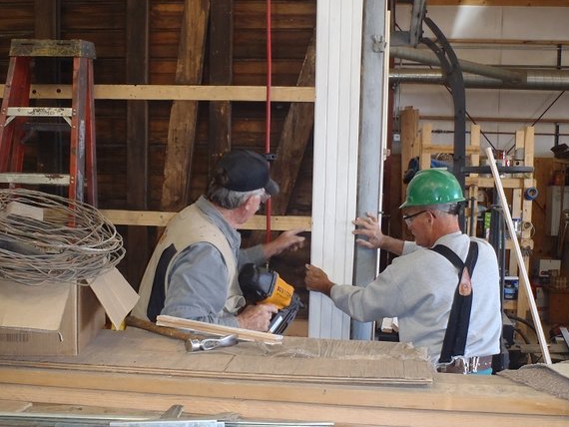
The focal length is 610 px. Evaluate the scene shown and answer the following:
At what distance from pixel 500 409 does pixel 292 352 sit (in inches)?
24.5

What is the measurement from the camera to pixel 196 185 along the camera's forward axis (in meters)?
3.35

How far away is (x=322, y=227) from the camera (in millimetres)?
3008

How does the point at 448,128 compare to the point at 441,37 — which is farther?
the point at 448,128

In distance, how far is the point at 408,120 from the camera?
8.79m

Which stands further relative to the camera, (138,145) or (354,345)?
(138,145)

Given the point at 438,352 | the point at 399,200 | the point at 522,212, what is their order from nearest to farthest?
1. the point at 438,352
2. the point at 522,212
3. the point at 399,200

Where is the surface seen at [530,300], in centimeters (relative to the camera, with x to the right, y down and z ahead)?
(125, 44, 300)

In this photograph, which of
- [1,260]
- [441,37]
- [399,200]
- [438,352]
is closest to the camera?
[1,260]

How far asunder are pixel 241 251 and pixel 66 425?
1646mm

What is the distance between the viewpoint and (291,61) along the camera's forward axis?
3.14m

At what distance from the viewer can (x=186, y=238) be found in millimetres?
2251

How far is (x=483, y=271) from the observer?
2577mm

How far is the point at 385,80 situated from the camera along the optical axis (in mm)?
2986

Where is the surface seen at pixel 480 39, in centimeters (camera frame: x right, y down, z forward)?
(330, -292, 1016)

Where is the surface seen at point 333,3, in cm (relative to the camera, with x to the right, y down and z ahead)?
(24, -99, 292)

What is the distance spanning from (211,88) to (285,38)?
459mm

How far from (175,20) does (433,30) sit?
4.99ft

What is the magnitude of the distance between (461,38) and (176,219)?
354 inches

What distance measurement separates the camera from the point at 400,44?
4.79m

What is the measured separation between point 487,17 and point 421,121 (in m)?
2.01

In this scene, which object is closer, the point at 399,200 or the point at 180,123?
the point at 180,123

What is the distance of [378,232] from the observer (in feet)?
9.51
